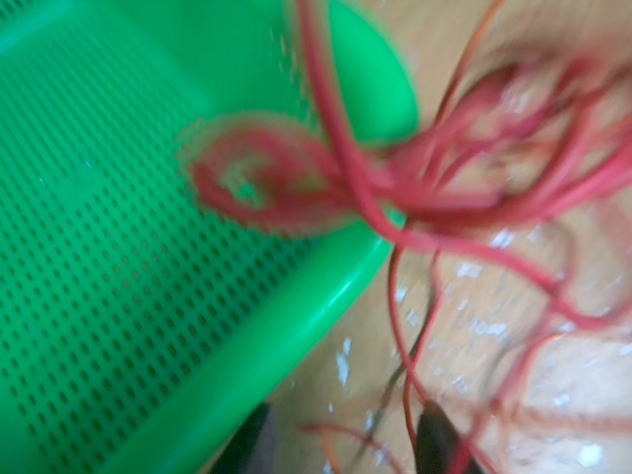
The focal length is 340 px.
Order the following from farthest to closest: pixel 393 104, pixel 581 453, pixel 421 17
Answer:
pixel 421 17 → pixel 581 453 → pixel 393 104

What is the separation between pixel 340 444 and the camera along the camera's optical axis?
16.1 centimetres

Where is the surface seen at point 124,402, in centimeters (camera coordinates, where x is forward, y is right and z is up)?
(17.8, -9.4, -7.7)

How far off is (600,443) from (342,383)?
0.382 feet

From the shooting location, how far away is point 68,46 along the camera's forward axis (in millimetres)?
264

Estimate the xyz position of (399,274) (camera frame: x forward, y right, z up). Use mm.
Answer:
(179, 46, -19)

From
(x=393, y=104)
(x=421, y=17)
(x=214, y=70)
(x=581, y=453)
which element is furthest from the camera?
(x=421, y=17)

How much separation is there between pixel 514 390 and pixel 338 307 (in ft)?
0.375

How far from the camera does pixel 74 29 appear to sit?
269 millimetres

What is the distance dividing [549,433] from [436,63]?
8.01 inches

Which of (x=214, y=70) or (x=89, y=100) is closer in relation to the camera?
(x=214, y=70)

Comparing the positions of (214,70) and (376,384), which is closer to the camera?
(376,384)

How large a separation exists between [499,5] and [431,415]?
25.4 cm

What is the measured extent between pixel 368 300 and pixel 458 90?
0.137 m

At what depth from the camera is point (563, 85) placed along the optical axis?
0.195 meters

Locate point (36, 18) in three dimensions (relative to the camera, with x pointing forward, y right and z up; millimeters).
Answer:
(271, -212, 157)

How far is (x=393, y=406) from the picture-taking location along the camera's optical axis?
16.2 centimetres

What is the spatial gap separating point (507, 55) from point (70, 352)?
0.303 m

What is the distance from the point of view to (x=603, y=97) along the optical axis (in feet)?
0.617

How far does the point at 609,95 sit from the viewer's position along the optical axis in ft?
0.617

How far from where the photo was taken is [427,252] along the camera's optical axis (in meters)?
0.179

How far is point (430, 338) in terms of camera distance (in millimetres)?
167

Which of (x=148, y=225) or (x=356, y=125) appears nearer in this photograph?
(x=356, y=125)
